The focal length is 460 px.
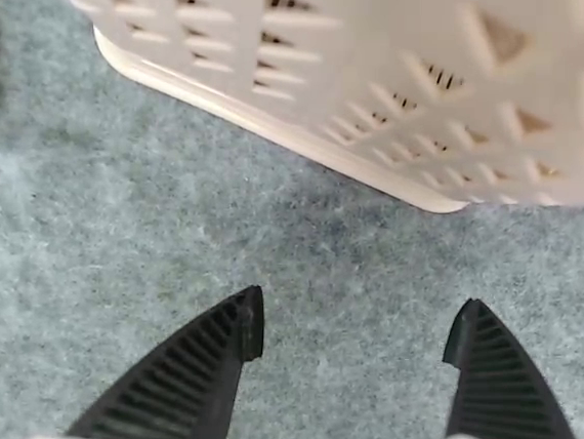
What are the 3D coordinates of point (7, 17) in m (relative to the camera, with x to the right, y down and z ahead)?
(-0.091, -0.065, 0.151)

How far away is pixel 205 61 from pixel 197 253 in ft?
0.224

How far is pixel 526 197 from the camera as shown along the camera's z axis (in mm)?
111

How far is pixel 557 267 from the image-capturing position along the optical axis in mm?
173

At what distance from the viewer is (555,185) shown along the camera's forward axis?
0.094m

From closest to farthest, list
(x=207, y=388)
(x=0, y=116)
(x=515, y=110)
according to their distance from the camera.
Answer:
(x=515, y=110), (x=207, y=388), (x=0, y=116)

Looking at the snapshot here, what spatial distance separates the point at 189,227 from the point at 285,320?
0.152 feet

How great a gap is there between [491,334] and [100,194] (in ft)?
0.409

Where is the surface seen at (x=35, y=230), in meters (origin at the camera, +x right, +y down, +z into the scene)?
(-0.083, 0.004, 0.152)

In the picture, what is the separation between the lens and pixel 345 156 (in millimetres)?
157

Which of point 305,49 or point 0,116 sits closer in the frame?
point 305,49

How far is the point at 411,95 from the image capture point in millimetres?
81

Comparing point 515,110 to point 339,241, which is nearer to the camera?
point 515,110

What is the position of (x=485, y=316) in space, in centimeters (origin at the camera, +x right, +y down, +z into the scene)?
(5.0, 2.5, 11.8)

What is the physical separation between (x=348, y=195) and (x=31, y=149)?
10.6cm

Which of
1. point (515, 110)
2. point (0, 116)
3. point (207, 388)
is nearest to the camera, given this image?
point (515, 110)

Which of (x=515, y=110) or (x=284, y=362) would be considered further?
(x=284, y=362)

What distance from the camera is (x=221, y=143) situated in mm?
158

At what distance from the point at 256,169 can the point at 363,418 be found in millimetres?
97

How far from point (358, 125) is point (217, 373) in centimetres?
6.6

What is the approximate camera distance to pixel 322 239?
0.534 feet

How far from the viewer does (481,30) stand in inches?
2.13

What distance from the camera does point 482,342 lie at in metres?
0.109
